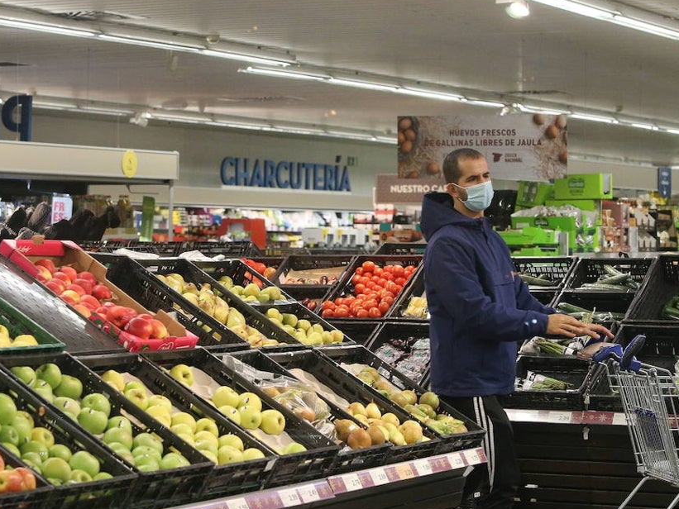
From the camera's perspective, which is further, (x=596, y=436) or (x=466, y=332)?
(x=596, y=436)

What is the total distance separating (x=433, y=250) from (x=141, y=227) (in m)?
10.7

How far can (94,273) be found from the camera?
5.18 m

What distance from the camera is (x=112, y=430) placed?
357cm

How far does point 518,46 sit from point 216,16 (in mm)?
4034

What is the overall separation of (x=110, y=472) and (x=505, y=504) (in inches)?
76.7

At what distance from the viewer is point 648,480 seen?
19.1 ft

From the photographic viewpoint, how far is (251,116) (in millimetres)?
23052

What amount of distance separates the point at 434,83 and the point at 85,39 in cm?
567

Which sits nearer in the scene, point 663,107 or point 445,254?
point 445,254

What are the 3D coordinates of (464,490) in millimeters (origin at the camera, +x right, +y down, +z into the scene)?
(578, 1092, 5699)

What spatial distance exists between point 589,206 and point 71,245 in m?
10.5

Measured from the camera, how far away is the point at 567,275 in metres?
6.94

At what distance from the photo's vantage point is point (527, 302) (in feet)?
17.0

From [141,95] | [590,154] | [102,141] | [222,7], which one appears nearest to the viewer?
[222,7]

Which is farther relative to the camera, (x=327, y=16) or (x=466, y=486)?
(x=327, y=16)

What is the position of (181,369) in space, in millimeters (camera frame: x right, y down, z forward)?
(-554, 404, 4310)

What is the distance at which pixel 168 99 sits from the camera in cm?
2048

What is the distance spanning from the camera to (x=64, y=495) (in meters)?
3.15

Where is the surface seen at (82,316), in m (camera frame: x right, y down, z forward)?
(-0.93, 0.23, 4.44)

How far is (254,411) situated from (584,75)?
14.1 m

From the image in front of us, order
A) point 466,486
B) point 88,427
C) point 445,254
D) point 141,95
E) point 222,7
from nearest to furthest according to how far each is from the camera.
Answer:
point 88,427, point 445,254, point 466,486, point 222,7, point 141,95

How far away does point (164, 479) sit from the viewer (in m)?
3.41
